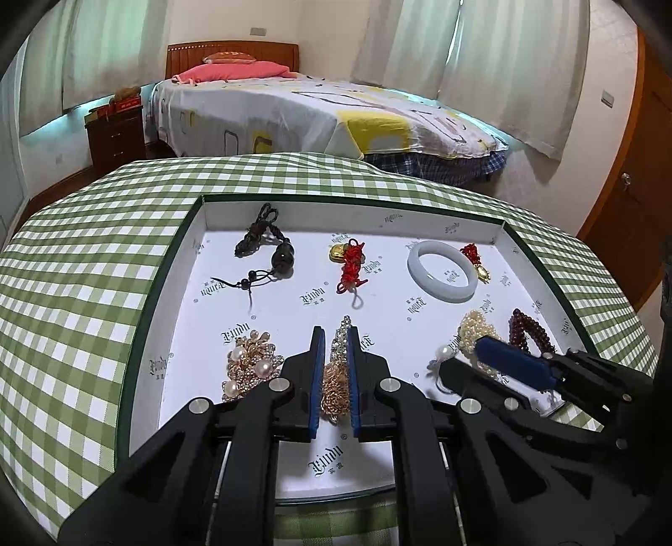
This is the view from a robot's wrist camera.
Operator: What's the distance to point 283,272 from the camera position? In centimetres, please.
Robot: 19.4
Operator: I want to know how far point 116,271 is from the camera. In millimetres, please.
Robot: 163
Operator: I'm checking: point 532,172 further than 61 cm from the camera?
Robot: Yes
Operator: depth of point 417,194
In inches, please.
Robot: 12.8
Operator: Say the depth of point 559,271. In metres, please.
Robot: 0.286
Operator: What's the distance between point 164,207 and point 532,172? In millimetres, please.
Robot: 1827
